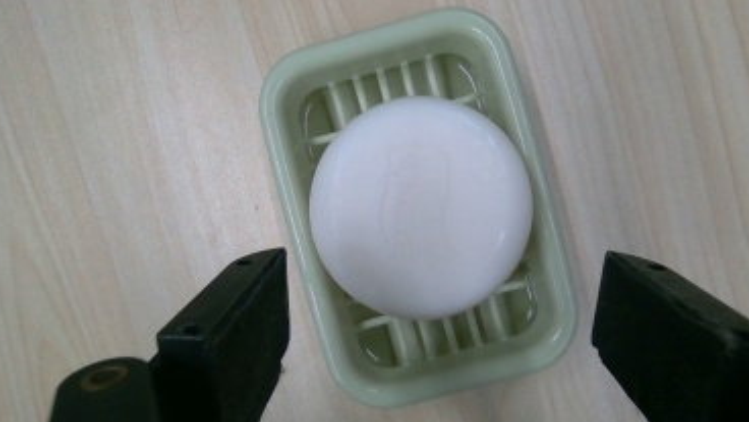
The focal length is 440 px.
If the pale green slatted soap dish at [550, 266] were pushed directly away from the centre of the photo, which way would it move in the image, right or left?
right
Reading the photo left to right like a line of English text, do you come to the pale green slatted soap dish at [550, 266] after or before the photo's centre?
after
